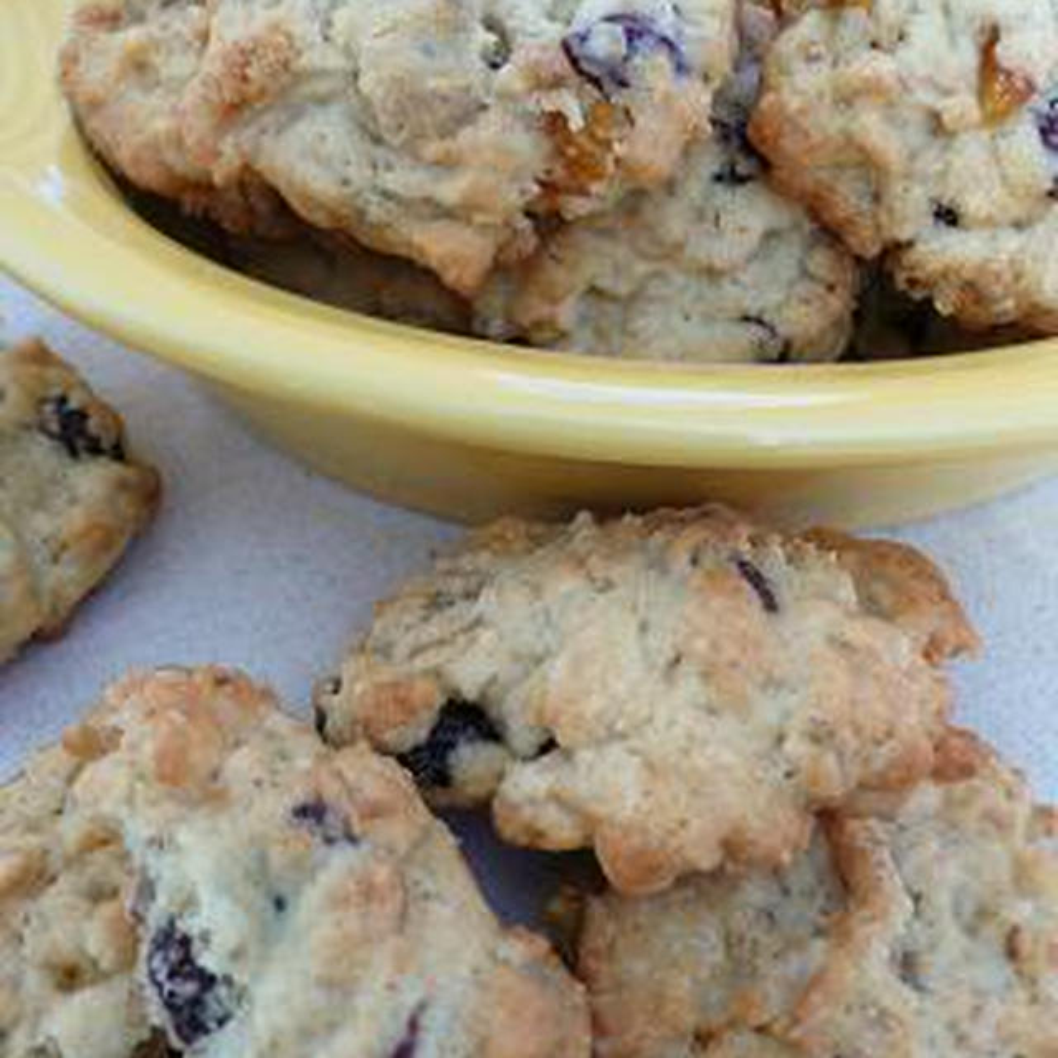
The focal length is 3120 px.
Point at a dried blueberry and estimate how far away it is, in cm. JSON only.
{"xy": [187, 986], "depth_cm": 29.7}
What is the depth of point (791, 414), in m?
0.322
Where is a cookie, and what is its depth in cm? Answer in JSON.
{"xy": [653, 685], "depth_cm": 31.9}
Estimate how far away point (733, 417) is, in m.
0.321
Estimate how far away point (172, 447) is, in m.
0.393
